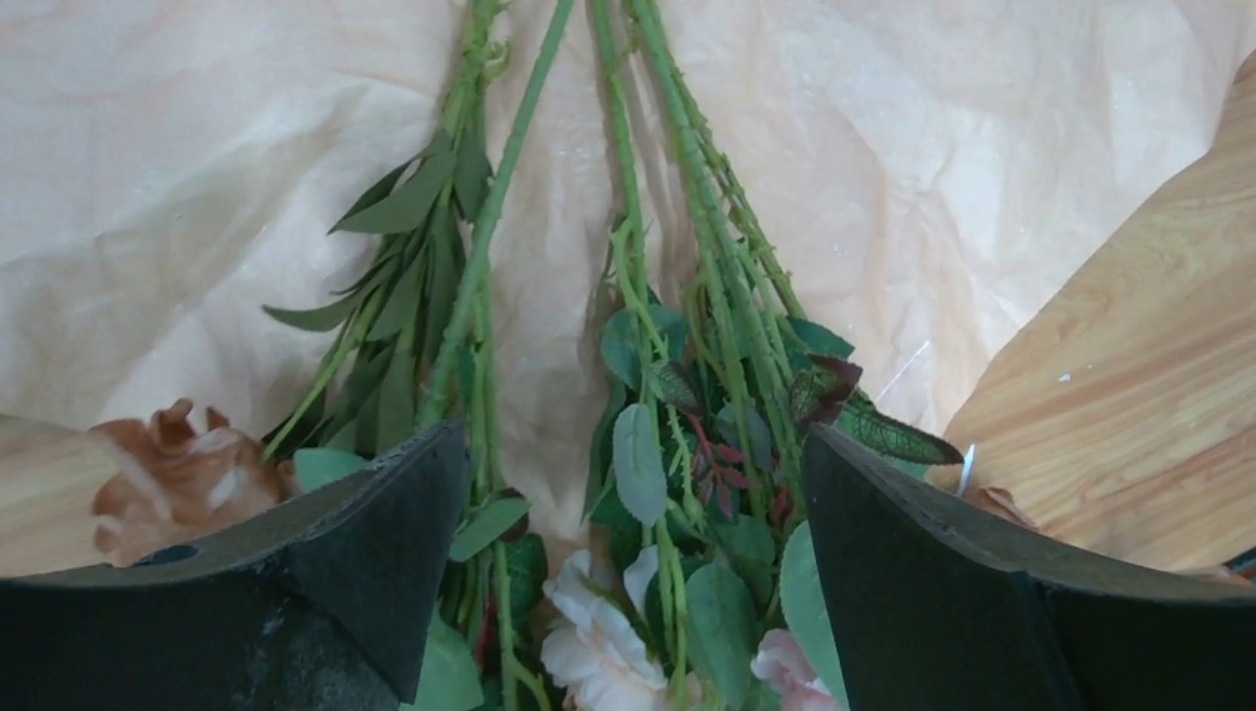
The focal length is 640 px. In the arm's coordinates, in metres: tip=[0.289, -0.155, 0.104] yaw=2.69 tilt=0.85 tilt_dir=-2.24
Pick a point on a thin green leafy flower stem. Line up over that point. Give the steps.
Thin green leafy flower stem: pixel (547, 55)
Spot straight below the gripper: (576, 391)
Offset right in the picture ≈ -0.014 m
Offset up in the picture ≈ 0.109 m
Picture right, in the arm's axes = (cos(yaw), sin(yaw)) = (cos(2.69), sin(2.69)) = (-0.900, 0.436)
Picture up, in the arm's axes = (-sin(yaw), cos(yaw)) = (-0.436, -0.900)
Move = offset right * picture right + offset up * picture up = -0.014 * (-0.900, 0.436) + 0.109 * (-0.436, -0.900) = (-0.035, -0.104) m
Target = tip + move = (0.289, -0.155) + (-0.035, -0.104) = (0.254, -0.259) m
Length of the move = sqrt((-0.035)^2 + (-0.104)^2) = 0.110 m
Lined up before moving (within 0.02 m)? 0.110 >= 0.02, so no
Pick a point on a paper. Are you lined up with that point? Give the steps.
Paper: pixel (953, 134)
Spot straight below the gripper: (576, 391)
Offset right in the picture ≈ 0.154 m
Offset up in the picture ≈ 0.105 m
Picture right, in the arm's axes = (cos(yaw), sin(yaw)) = (cos(2.69), sin(2.69)) = (-0.900, 0.436)
Picture up, in the arm's axes = (-sin(yaw), cos(yaw)) = (-0.436, -0.900)
Move = offset right * picture right + offset up * picture up = 0.154 * (-0.900, 0.436) + 0.105 * (-0.436, -0.900) = (-0.184, -0.027) m
Target = tip + move = (0.289, -0.155) + (-0.184, -0.027) = (0.105, -0.182) m
Length of the move = sqrt((-0.184)^2 + (-0.027)^2) = 0.186 m
Lined up (within 0.02 m)? 0.186 >= 0.02, so no
